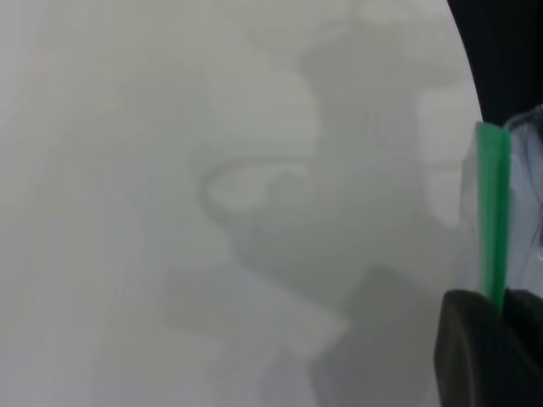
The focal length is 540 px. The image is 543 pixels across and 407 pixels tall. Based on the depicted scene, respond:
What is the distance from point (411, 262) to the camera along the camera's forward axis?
10.85 inches

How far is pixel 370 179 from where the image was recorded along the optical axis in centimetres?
29.7

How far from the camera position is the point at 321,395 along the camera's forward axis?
24.5 centimetres

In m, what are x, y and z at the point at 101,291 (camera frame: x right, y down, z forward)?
(-0.083, 0.044, 0.268)

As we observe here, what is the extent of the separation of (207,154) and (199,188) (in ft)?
0.073

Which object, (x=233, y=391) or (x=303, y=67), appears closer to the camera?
(x=233, y=391)

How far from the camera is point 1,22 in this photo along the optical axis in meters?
0.348

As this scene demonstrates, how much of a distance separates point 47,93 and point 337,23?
0.609 feet

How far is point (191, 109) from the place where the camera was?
1.044 feet

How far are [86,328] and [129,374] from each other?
0.102ft

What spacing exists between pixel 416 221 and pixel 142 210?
14.6cm

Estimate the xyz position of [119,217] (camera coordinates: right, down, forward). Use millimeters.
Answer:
(-80, 8, 288)

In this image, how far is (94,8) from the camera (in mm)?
359

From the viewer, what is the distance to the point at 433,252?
280mm

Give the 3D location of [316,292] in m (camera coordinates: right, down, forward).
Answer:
(0.022, 0.044, 0.267)

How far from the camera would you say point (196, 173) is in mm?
299

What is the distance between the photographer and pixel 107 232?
28.4cm

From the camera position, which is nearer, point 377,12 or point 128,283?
point 128,283

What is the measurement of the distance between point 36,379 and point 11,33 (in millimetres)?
216

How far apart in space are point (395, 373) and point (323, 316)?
0.136 ft

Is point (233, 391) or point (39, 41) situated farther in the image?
point (39, 41)
